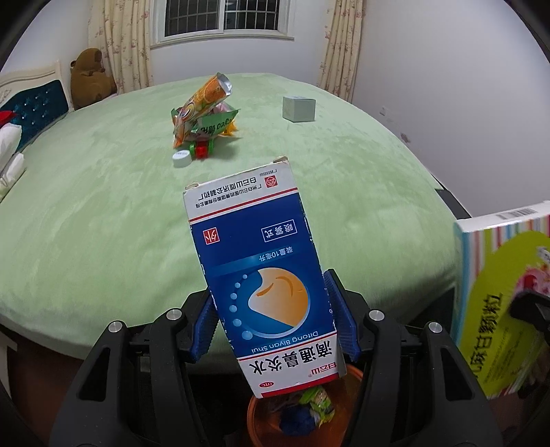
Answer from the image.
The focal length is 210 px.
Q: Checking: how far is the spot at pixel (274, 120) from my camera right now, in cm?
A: 47cm
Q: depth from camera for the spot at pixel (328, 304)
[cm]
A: 9cm
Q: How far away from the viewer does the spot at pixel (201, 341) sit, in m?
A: 0.07m
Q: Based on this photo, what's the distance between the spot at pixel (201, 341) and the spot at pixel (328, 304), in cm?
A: 6cm
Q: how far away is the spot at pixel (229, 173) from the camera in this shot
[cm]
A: 29cm
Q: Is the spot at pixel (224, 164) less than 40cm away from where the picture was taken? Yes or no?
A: Yes
